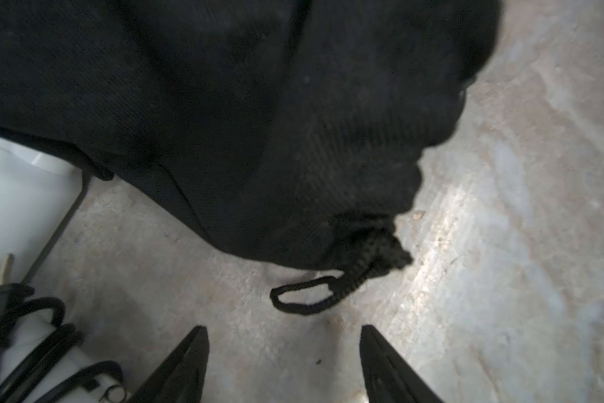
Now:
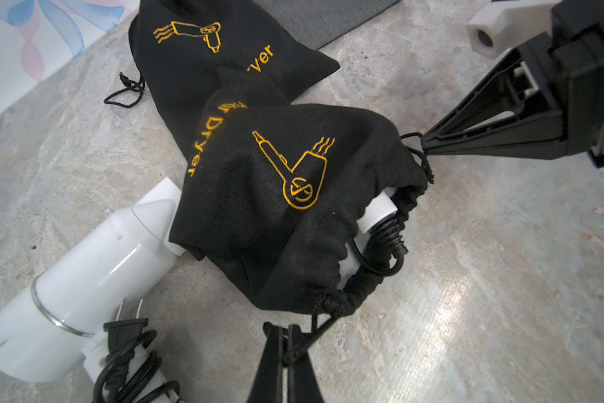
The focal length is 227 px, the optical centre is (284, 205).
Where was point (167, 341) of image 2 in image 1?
[97, 306]
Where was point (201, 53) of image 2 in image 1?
out of view
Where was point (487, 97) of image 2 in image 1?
moved
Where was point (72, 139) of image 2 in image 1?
out of view
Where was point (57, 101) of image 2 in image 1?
out of view
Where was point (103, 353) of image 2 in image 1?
out of view
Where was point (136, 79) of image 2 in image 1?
out of view
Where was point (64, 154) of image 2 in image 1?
out of view
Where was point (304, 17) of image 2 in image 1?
out of view
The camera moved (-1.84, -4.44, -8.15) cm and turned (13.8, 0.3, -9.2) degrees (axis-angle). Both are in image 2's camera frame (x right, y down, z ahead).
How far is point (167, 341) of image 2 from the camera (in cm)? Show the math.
Same point in image 1: (97, 306)
Lens distortion: small, but non-square pixels can throw off triangulation
Estimated depth ≈ 20.1 cm
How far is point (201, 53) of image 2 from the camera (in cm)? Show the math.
Same point in image 1: out of view, so can't triangulate
Estimated depth ≈ 22.6 cm
